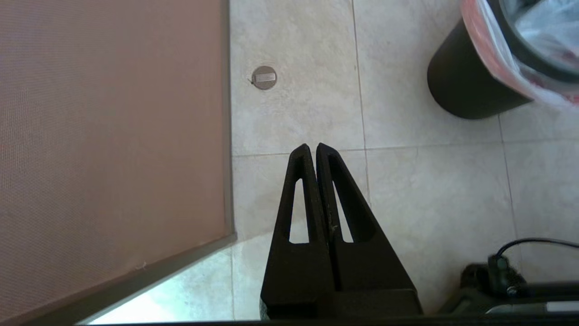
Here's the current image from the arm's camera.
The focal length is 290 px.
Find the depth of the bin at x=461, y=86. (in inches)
That's 22.1 in.
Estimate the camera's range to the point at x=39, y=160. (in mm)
205 mm.
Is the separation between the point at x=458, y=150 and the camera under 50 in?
Yes.
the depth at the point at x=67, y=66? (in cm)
Roughly 23.4 cm from the viewpoint.
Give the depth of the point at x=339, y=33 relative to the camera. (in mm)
Close to 701 mm.
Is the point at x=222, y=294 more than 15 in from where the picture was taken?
Yes.
